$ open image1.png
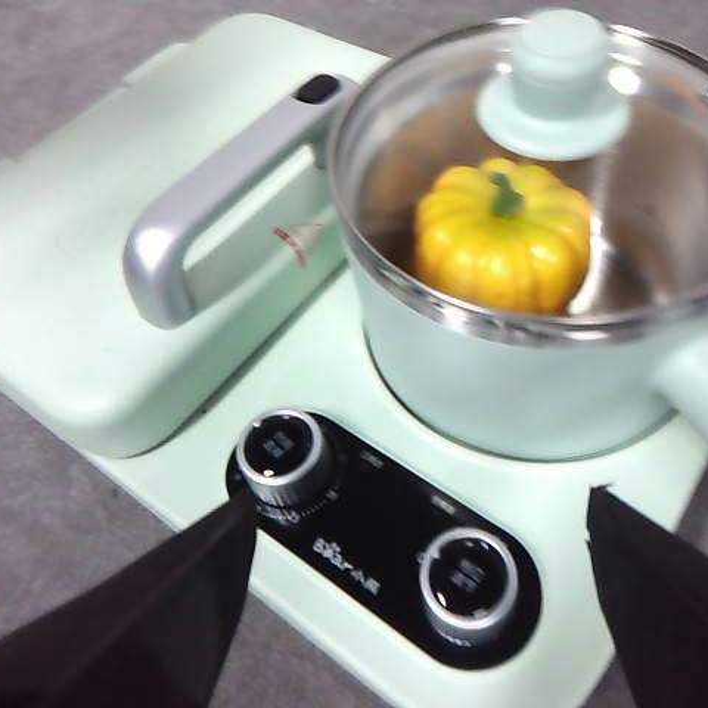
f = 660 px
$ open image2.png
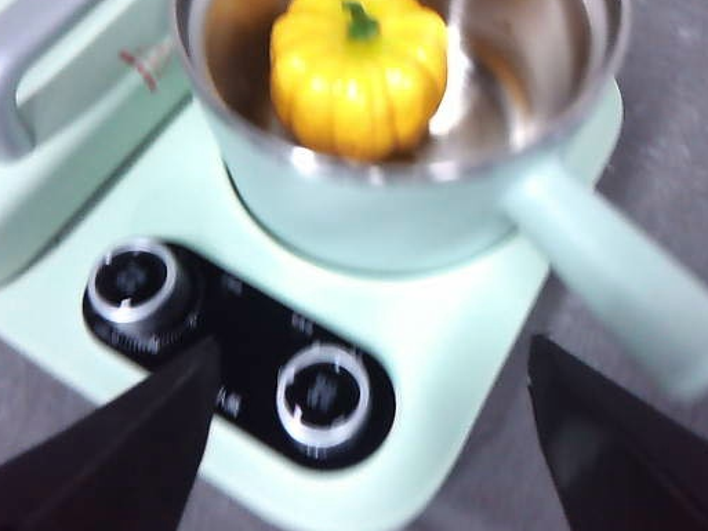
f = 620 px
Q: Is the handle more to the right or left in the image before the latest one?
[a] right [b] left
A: [b]
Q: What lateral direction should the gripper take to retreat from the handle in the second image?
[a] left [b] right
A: [a]
